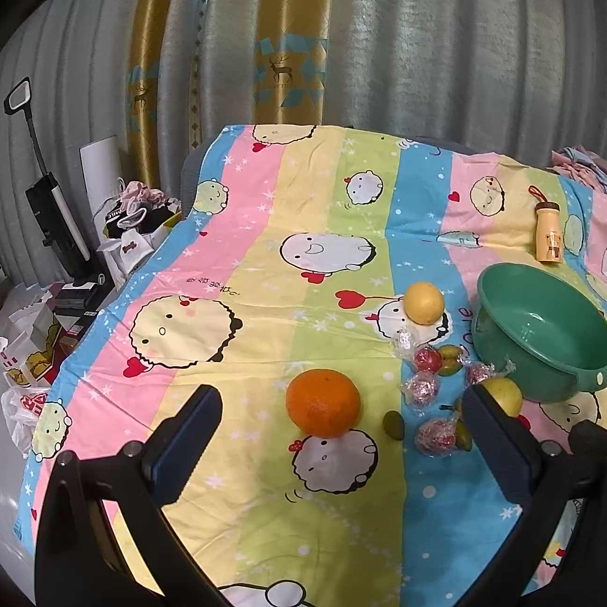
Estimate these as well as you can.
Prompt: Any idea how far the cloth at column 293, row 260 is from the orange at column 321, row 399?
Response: 29.5 cm

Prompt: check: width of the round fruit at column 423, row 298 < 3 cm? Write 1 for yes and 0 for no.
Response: 0

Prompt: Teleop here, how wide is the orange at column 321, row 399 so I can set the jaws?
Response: 6.3 cm

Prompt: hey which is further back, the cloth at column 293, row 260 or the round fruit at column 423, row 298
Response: the cloth

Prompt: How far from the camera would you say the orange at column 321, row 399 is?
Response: 22.3 cm

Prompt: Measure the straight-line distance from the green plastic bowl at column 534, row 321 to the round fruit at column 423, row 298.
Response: 19.3 cm

